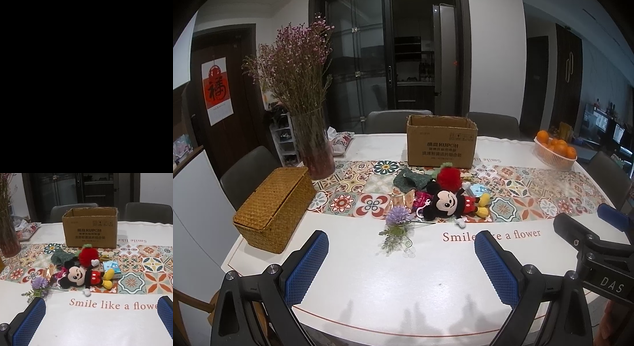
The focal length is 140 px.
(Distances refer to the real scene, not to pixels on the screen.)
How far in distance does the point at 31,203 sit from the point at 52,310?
1878mm

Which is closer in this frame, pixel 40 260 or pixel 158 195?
pixel 40 260

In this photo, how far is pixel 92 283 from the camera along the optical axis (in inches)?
16.65

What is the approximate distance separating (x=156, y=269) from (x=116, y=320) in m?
0.258

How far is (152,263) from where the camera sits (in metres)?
0.485

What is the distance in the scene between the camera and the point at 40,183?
1684mm

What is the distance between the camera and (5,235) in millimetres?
595

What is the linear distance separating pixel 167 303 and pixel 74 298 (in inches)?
13.52

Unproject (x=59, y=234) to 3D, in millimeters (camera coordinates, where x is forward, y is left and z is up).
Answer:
(784, 159, 144)

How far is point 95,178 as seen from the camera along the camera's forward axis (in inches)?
129.41

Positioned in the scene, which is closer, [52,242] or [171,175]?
[52,242]

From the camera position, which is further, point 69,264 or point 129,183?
point 129,183

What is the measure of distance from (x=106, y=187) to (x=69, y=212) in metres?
3.017

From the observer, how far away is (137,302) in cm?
36.0

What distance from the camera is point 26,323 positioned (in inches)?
3.17

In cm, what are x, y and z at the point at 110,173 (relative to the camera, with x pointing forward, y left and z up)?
(313.6, -59.5, 234.4)

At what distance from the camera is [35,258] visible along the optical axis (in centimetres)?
60.6

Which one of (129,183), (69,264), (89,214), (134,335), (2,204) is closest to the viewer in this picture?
(134,335)

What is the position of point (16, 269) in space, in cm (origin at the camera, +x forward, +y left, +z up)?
(56.1, 31.9, -4.3)

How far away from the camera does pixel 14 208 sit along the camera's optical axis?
185.1cm

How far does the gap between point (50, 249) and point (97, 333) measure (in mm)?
472

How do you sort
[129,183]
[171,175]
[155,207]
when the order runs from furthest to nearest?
1. [129,183]
2. [171,175]
3. [155,207]

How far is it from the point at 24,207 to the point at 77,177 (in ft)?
3.033
